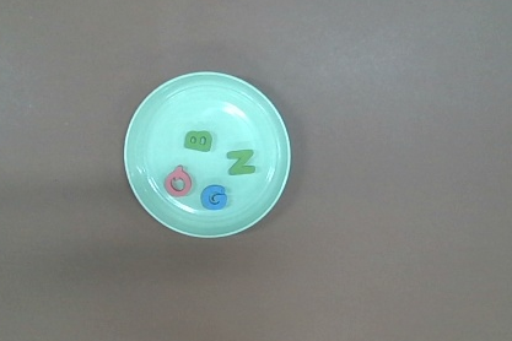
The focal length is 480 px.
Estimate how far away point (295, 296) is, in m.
0.62
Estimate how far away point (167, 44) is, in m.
0.57
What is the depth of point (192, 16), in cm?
56.6
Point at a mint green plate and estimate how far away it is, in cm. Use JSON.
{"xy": [205, 152], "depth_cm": 58.9}
